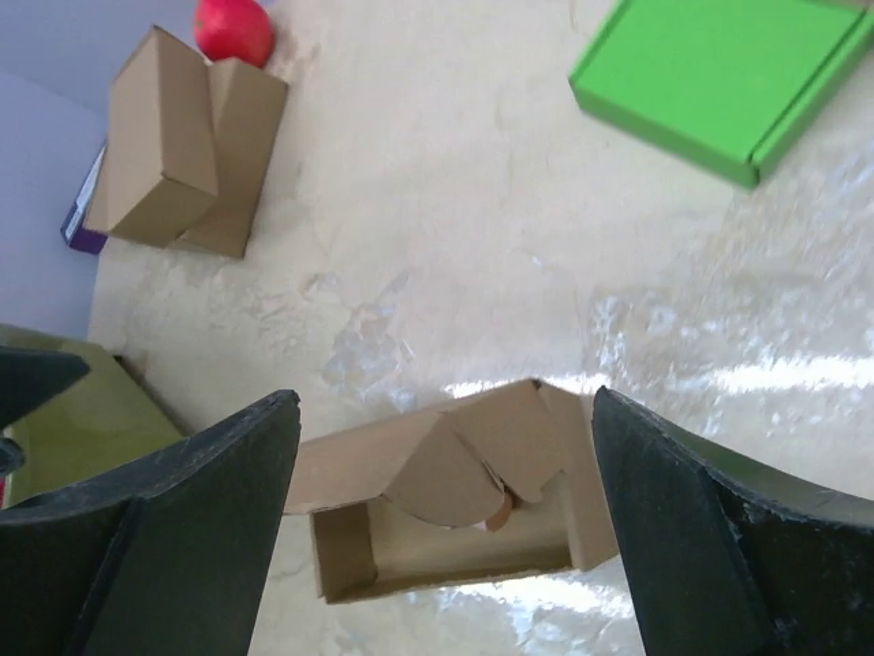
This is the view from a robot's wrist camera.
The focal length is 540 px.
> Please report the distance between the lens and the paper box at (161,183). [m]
0.432 metres from the camera.
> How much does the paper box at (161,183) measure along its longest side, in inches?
About 7.9 inches.
